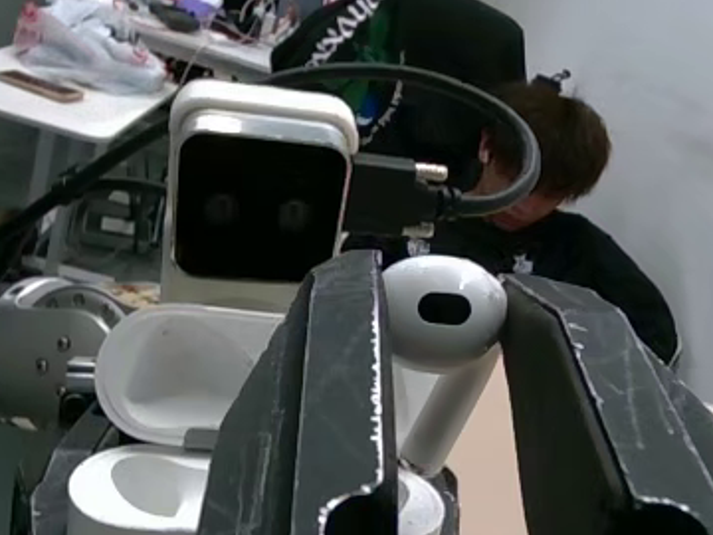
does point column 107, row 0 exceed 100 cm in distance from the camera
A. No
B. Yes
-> B
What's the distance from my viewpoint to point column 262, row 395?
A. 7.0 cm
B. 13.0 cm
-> A
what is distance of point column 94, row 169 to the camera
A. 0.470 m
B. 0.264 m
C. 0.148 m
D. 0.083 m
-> B
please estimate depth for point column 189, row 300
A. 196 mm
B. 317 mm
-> A
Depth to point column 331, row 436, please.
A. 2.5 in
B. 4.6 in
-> A
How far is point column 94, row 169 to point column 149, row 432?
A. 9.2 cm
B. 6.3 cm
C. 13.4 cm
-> C
